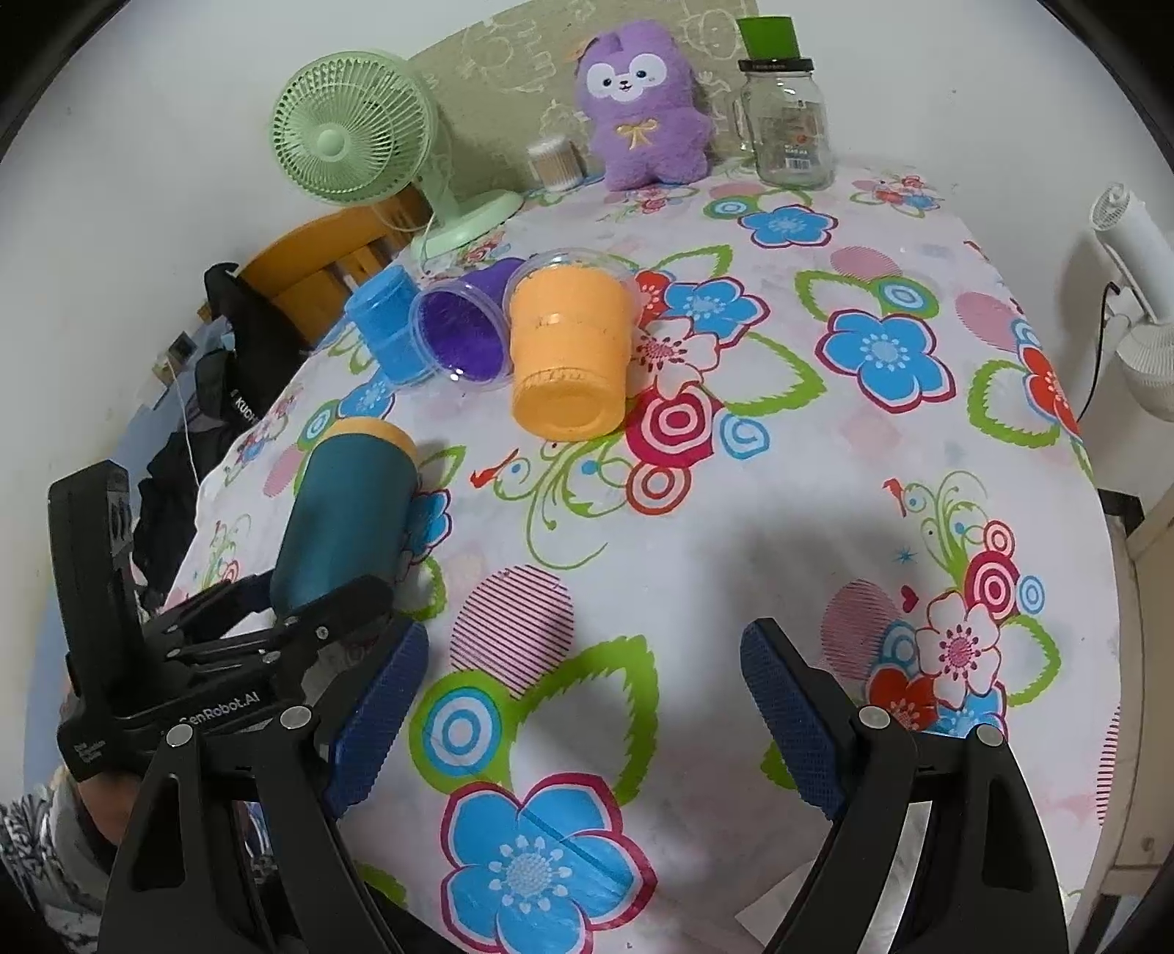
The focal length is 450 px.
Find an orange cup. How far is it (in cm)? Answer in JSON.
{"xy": [572, 303], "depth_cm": 19.8}
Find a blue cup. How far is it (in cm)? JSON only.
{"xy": [381, 306], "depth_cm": 26.7}
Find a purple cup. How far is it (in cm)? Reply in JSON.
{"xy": [458, 319], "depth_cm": 28.9}
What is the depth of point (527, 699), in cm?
16.6
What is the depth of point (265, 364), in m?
0.82
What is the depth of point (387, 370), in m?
0.31
